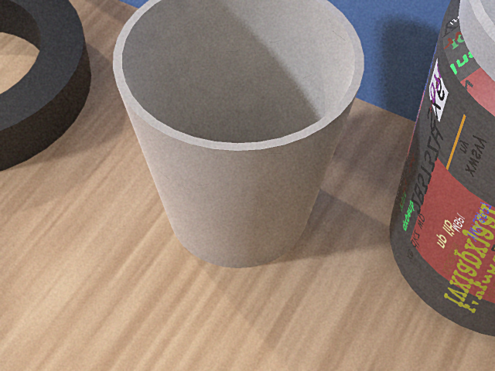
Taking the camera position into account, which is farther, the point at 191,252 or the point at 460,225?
the point at 191,252

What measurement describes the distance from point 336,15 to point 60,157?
145mm

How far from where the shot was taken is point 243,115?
1.106 feet

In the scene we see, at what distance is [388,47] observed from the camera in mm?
347

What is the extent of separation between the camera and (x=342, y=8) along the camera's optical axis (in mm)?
344

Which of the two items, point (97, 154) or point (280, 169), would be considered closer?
point (280, 169)

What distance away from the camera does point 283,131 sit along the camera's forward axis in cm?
33.5

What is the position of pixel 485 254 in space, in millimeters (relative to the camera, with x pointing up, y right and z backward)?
(-23, 78, -264)

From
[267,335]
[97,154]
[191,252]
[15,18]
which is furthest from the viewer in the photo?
[15,18]

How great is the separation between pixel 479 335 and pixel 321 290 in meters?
0.062

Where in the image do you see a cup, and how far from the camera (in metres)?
(238, 99), 0.331 metres

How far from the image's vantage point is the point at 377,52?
352 millimetres

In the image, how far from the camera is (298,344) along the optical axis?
30.2 centimetres

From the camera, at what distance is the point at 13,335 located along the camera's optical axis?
0.304 m

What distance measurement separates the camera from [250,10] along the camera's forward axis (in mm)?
301

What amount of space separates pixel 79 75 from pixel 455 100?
18.8 centimetres

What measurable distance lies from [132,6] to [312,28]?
15.3cm

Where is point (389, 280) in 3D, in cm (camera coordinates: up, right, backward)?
(-3.8, 5.7, -31.9)
